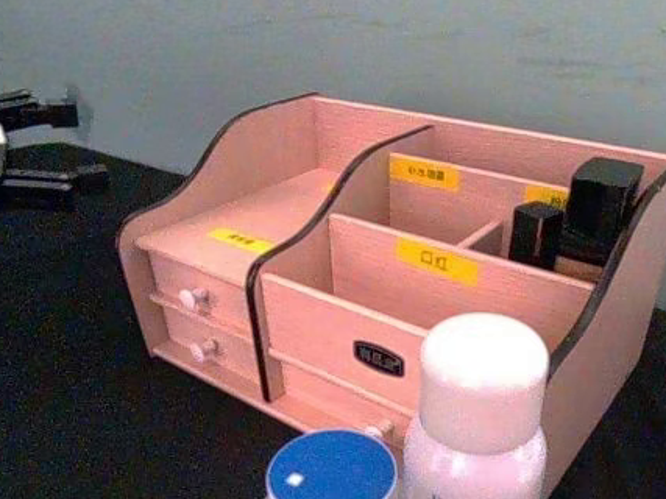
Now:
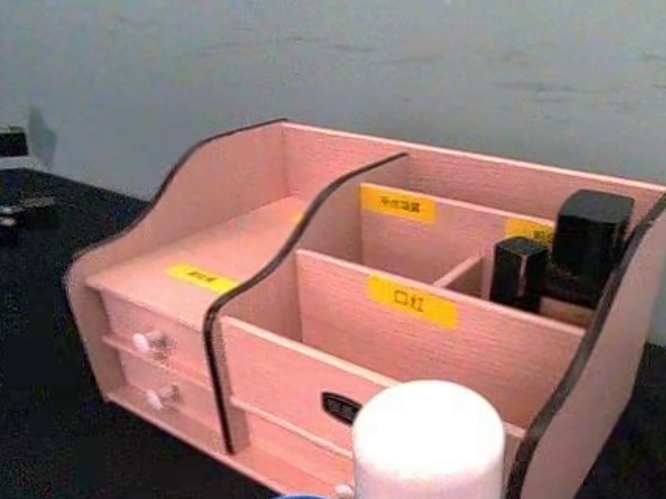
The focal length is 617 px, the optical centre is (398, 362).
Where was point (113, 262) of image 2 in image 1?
[159, 226]
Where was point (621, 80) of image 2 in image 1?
[638, 55]
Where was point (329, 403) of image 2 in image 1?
[361, 351]
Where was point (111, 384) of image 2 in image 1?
[156, 340]
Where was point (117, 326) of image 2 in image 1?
[163, 285]
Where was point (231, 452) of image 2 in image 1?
[268, 401]
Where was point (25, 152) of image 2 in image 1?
[76, 122]
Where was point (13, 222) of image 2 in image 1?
[70, 187]
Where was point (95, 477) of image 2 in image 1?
[145, 421]
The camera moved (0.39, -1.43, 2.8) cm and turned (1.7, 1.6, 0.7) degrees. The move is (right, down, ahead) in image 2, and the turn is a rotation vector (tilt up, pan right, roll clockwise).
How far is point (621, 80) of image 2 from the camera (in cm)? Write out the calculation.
Same point in image 1: (638, 55)
Lens distortion: small
Without the rotation = (638, 55) rotated by (-1.7, -1.6, -0.7) degrees = (612, 78)
Shift in x = 612 - 621 = -9 px, too small to triangulate
Estimated depth ~ 38.9 cm
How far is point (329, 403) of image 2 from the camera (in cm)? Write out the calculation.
Same point in image 1: (361, 351)
Lens distortion: small
Without the rotation = (361, 351) rotated by (-1.7, -1.6, -0.7) degrees = (344, 370)
Shift in y = 370 - 403 = -33 px
Pixels from centre = 370 - 362 = 8 px
Depth = (focal length * move down - pixels from centre * move ahead) / shift = (617 * (-1.43) - 8 * 2.8) / (-33) = (-882.31 - 22.4) / (-33) = -904.71 / (-33) = 27.4 cm
